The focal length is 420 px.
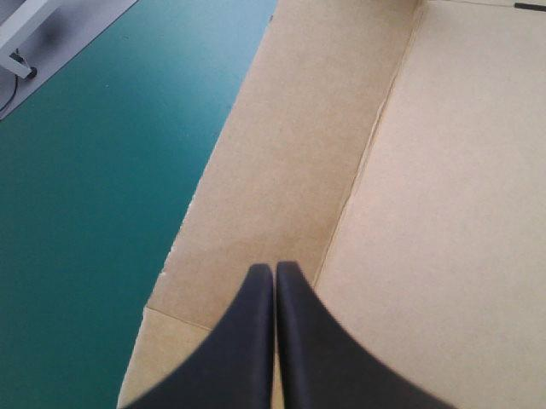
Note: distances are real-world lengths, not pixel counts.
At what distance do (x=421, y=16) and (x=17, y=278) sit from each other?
40.4cm

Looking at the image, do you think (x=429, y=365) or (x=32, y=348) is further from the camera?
(x=32, y=348)

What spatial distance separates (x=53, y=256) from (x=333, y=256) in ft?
0.828

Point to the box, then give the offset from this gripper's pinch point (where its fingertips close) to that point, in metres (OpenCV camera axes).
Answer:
[444, 170], offset (0.112, -0.040, 0.157)

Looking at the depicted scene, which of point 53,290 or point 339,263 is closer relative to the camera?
point 339,263

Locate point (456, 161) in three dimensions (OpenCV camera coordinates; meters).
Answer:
(0.122, -0.014, 0.277)

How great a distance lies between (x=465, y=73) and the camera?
292 millimetres

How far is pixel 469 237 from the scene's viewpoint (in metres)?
0.261

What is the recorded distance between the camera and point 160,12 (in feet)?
1.410

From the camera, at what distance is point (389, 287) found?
267 millimetres

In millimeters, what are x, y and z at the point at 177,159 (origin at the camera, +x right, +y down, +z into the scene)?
(-79, -20, 363)

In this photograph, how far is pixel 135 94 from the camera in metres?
0.405

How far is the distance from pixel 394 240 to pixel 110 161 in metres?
0.260

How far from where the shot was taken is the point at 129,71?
1.371 ft

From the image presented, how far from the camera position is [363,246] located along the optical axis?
0.280m

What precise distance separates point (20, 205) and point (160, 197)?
157 mm

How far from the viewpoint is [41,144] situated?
0.427 meters

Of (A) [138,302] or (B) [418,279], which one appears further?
(A) [138,302]
